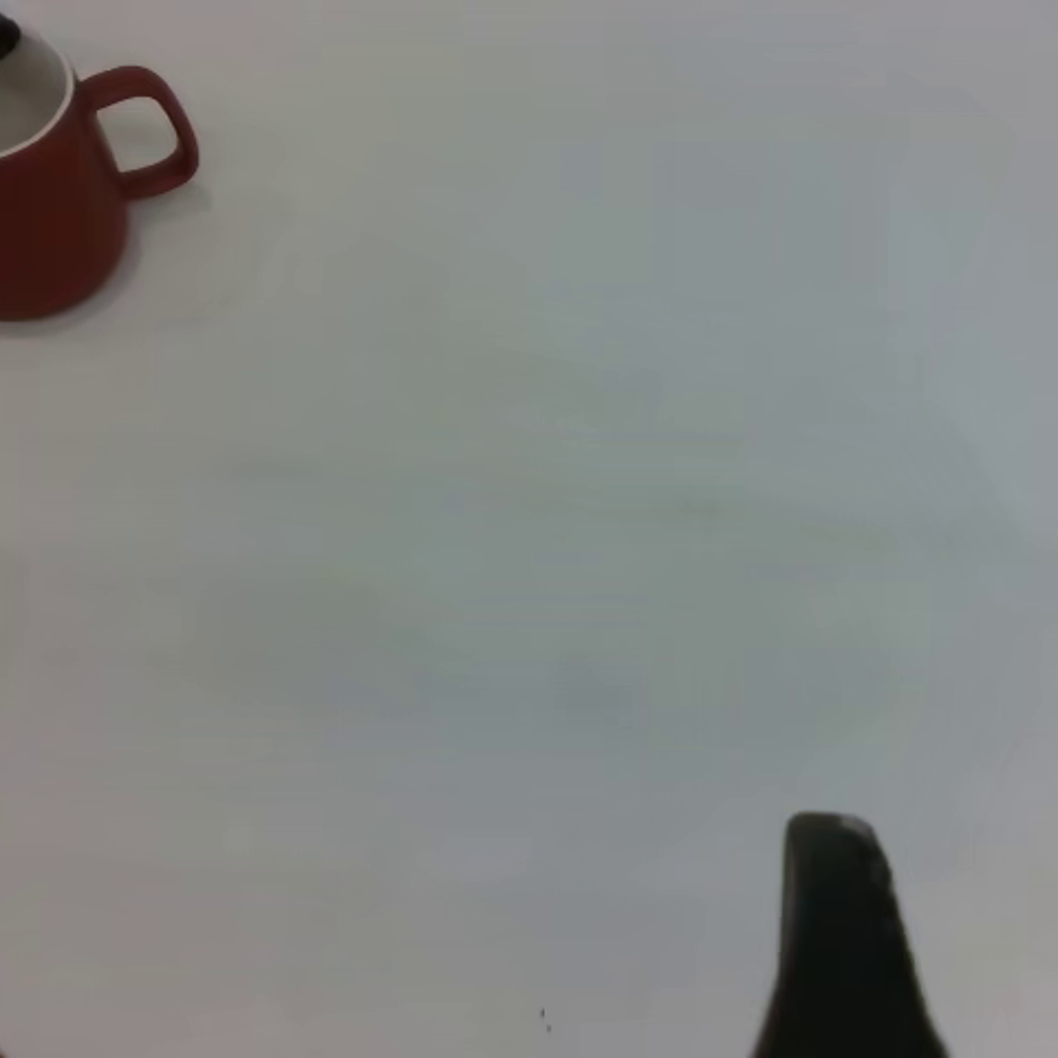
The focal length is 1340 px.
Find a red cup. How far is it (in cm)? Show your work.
Position in the image: (14, 188)
Opposite edges: (48, 47), (48, 314)
Span in the image = 314 - 47 = 267 px
True span: about 10.2 cm
Depth = focal length * true span / span in the image = 1340 * 10.2 / 267 = 51.2 cm
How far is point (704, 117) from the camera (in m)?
0.643
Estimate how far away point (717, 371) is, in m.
0.571
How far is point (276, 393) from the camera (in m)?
0.548
